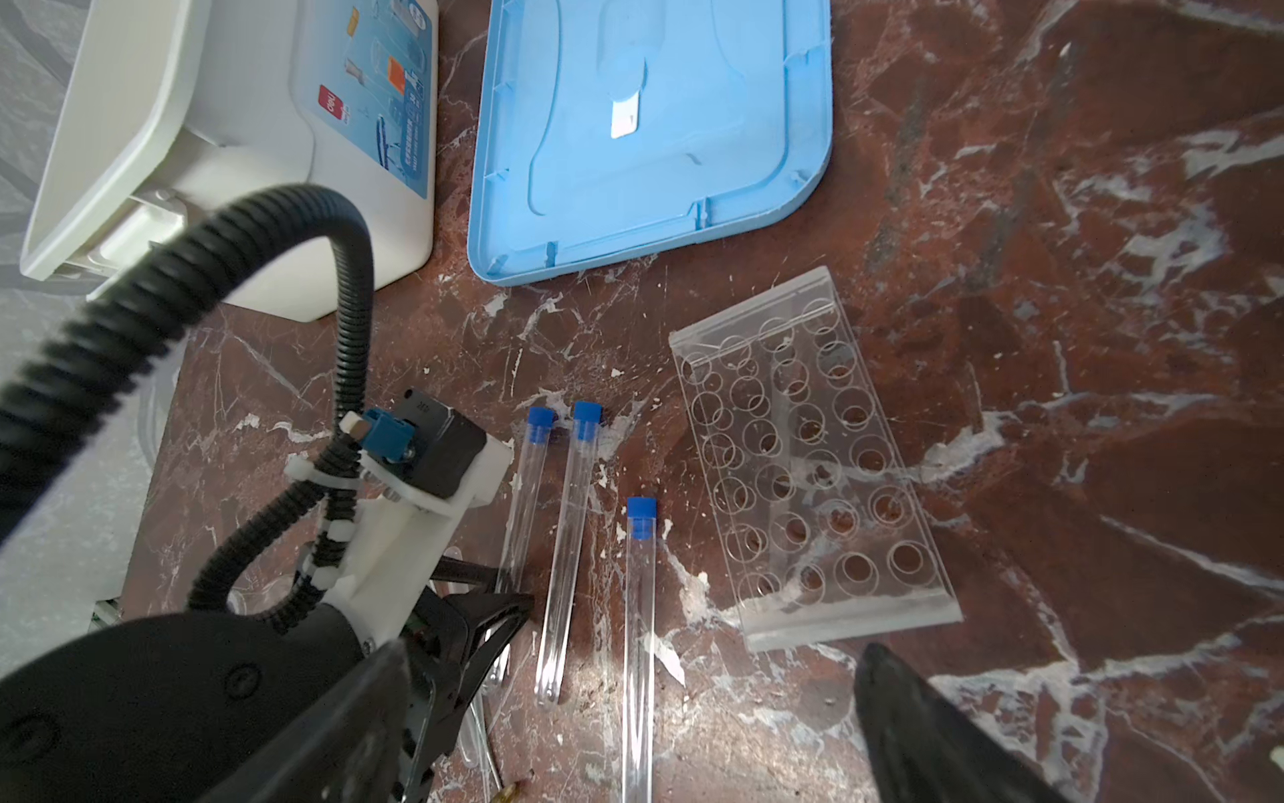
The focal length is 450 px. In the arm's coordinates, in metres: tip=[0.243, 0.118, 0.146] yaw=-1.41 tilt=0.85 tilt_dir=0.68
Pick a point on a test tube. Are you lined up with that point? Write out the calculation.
Test tube: pixel (586, 413)
Going straight down, the gripper lands at: (762, 585)
Error right in the image: about -0.093 m
Error up in the image: about 0.085 m
Image right, in the arm's axes = (cos(yaw), sin(yaw)) = (cos(-1.41), sin(-1.41)) = (0.160, -0.987)
Image up, in the arm's axes = (-sin(yaw), cos(yaw)) = (0.987, 0.160)
Move = error right * image right + error up * image up = -0.093 * (0.160, -0.987) + 0.085 * (0.987, 0.160) = (0.069, 0.105) m
Target = tip + move = (0.243, 0.118) + (0.069, 0.105) = (0.312, 0.223) m
Distance to move = sqrt(0.069^2 + 0.105^2) = 0.126 m
Lined up (within 0.02 m)? 0.126 >= 0.02, so no
